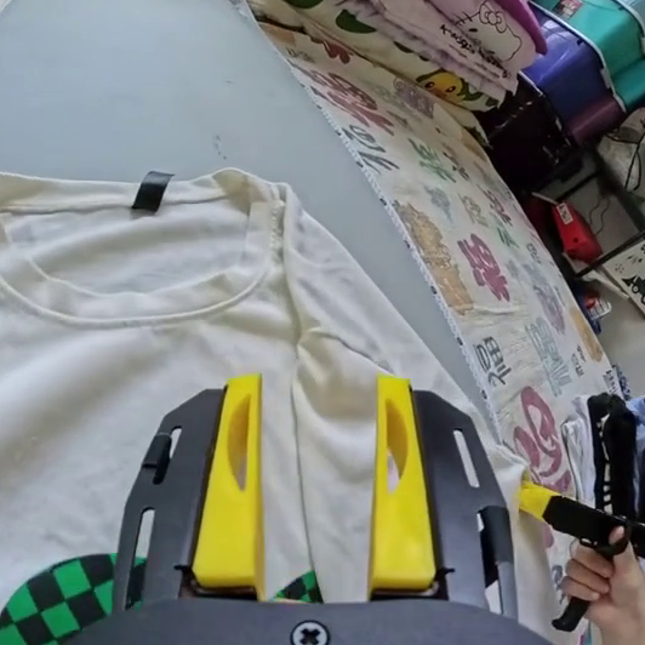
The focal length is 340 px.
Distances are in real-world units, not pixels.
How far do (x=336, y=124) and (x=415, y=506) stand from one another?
0.61 metres

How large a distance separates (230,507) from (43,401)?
15.0 cm

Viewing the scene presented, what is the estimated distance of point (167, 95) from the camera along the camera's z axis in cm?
34.4

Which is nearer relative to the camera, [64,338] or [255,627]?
[255,627]

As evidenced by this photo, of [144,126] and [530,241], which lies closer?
[144,126]

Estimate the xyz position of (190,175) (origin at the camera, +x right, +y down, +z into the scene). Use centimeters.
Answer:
(-11.9, -13.9, 28.9)

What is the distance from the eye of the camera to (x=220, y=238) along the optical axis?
264 millimetres

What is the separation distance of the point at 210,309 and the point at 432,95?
4.137 feet

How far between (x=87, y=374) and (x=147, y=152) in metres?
0.22

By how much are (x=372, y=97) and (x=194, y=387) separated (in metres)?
0.86

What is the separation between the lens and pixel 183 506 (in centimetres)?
6.8

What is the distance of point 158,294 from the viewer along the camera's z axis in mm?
214

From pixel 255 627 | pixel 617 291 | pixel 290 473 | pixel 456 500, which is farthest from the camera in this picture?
pixel 617 291

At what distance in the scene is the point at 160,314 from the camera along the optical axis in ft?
0.69

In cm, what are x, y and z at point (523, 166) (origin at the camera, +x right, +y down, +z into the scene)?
(110.9, -90.0, 163.1)

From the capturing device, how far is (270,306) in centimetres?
26.3

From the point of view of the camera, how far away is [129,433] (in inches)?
6.58

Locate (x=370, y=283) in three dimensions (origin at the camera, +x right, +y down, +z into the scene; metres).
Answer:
(0.048, -0.040, 0.338)

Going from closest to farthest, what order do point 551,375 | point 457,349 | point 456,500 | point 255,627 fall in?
point 255,627 → point 456,500 → point 457,349 → point 551,375

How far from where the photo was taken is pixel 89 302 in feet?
0.60

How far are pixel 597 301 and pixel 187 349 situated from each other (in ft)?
7.50

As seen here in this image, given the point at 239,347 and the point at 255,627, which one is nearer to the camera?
the point at 255,627

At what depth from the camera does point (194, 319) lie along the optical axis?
0.732 feet
